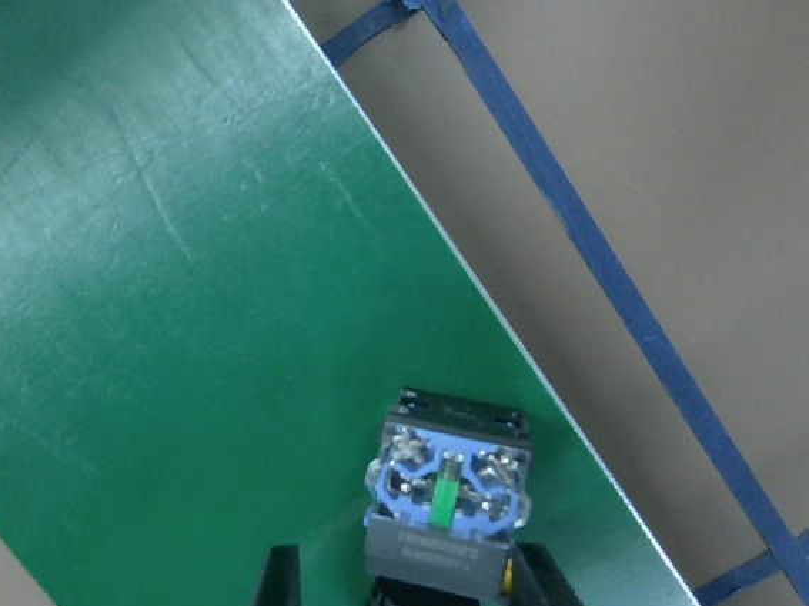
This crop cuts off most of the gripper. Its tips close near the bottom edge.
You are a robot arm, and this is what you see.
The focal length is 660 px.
How far must the end effector move forward until its tips are level with the green conveyor belt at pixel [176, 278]?
0.02 m
I'd like to know the vertical offset, gripper frame, from my fingers' line to the green conveyor belt.
A. 0.07 m down
B. 0.07 m up
B
Operator check: the green conveyor belt left or right of TCP?
A. left
B. right
A
